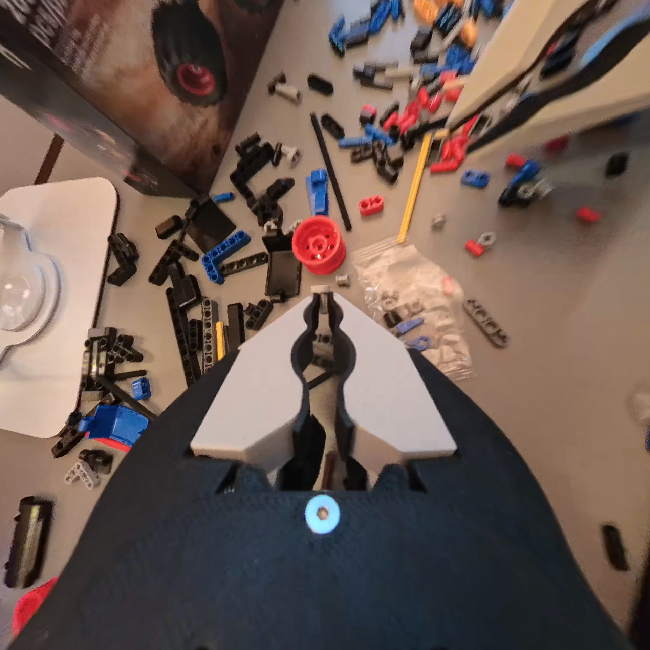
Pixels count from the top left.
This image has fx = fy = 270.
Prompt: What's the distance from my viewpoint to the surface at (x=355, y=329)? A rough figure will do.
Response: 11 cm

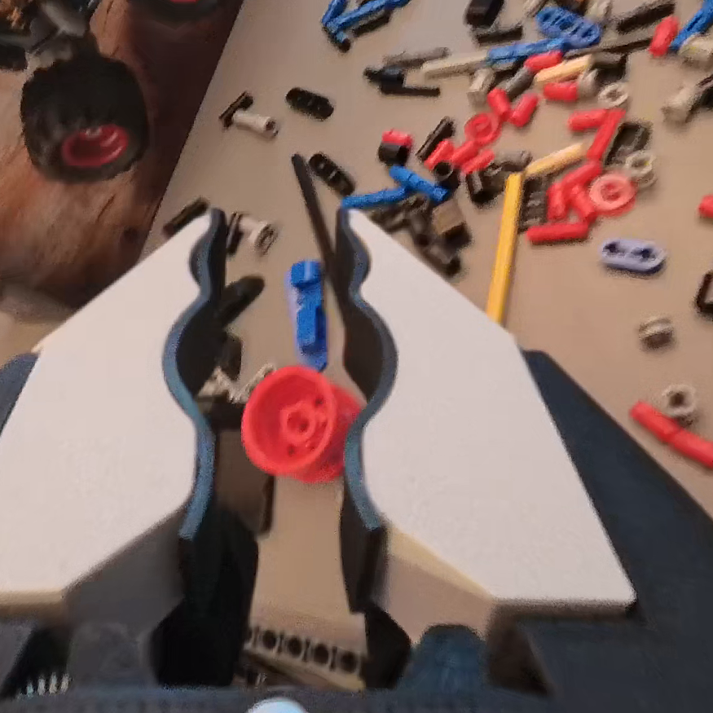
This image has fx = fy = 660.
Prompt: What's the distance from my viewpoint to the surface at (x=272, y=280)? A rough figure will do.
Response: 23 cm

